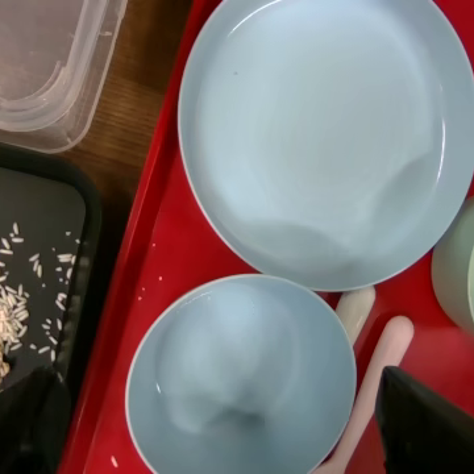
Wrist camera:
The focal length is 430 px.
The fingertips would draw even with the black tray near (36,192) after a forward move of 14.1 cm.
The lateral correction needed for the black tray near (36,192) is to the left.
